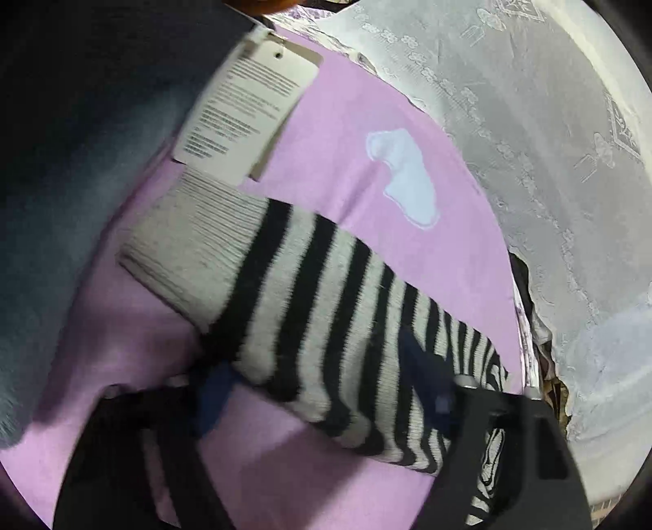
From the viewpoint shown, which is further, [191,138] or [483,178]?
[483,178]

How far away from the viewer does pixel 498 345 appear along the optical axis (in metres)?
0.309

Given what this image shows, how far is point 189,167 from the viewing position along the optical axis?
0.361 ft

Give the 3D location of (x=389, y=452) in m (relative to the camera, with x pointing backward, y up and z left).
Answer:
(-0.105, -0.100, -0.036)

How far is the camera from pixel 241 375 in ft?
0.305

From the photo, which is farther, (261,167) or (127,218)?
(261,167)

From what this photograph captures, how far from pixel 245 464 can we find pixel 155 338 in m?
0.064

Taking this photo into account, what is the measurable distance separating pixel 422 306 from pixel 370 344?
0.231ft

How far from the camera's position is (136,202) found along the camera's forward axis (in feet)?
0.280

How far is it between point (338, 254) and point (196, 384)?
99 millimetres

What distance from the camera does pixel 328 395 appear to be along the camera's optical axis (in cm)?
10.3

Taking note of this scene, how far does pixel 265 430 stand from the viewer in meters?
0.090

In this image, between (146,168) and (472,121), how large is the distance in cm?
69.5

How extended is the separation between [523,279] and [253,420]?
2.417 ft

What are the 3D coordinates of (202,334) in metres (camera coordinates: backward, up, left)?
(-0.090, -0.027, 0.048)

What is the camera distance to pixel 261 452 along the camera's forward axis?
0.084 metres

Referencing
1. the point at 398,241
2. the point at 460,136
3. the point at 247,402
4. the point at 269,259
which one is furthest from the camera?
the point at 460,136

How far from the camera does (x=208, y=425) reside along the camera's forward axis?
0.223 feet

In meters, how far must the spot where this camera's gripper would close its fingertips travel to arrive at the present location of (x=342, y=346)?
0.015

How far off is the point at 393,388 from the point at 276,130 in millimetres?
154

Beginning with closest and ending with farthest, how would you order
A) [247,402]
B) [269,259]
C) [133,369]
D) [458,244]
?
[133,369] → [247,402] → [269,259] → [458,244]

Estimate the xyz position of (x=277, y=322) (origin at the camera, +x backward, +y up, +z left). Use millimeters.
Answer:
(-106, -24, 20)

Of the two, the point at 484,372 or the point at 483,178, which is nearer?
the point at 484,372

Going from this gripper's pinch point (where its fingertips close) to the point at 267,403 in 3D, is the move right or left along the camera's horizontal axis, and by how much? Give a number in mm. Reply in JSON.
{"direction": "left", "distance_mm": 23}

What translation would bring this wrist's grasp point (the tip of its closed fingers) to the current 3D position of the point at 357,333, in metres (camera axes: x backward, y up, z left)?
(0.001, 0.000, -0.019)

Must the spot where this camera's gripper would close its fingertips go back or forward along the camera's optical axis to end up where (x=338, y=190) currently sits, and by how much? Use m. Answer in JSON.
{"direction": "forward", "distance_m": 0.041}

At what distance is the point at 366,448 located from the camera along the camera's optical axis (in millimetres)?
103
